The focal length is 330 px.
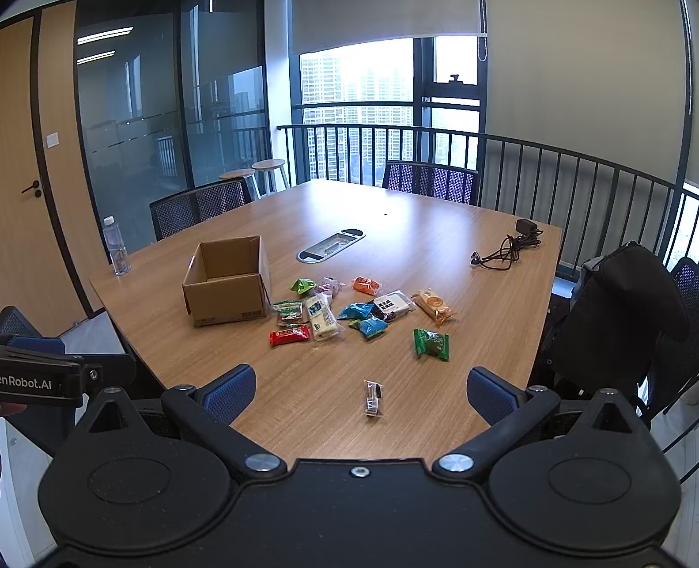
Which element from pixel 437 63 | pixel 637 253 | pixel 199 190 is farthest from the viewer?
pixel 437 63

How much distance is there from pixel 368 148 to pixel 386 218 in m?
1.46

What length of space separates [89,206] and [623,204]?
3.37 meters

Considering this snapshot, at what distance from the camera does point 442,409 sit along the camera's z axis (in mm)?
442

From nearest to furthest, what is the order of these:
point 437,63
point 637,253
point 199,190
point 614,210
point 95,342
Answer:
1. point 637,253
2. point 199,190
3. point 614,210
4. point 95,342
5. point 437,63

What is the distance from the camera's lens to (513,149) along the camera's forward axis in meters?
1.70

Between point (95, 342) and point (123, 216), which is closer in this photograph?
point (95, 342)

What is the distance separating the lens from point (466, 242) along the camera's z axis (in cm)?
92.9

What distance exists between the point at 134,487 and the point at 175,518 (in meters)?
0.01

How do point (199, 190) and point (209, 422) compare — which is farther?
point (199, 190)

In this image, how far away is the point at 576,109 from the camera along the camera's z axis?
4.545 ft

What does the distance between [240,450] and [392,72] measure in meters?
2.67

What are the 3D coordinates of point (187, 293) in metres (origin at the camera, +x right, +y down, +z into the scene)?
(-0.313, 0.018, 0.584)

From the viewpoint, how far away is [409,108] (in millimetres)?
2173

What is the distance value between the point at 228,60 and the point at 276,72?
49.2 centimetres

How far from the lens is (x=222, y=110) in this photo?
7.754 ft

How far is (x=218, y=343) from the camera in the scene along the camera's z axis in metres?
0.58

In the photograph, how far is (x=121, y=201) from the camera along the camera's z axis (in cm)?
192.6

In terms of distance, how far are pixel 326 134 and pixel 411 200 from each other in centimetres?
159.2

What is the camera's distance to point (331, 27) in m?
2.12

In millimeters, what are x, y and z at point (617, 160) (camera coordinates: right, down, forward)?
(1527, -721, 1325)

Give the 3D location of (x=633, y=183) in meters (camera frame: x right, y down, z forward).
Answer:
(1.594, -0.579, 1.275)

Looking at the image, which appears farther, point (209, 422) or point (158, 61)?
point (158, 61)
